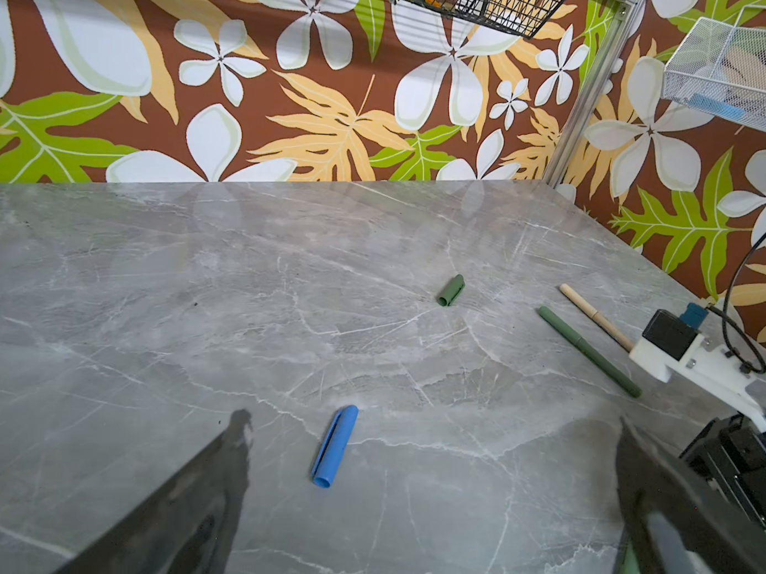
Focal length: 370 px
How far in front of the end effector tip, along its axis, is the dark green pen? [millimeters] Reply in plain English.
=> The remaining forward travel before the fingers are even with the dark green pen is 278 mm.
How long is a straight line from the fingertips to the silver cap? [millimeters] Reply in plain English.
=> I'd need a view that shows the silver cap, and this one doesn't.
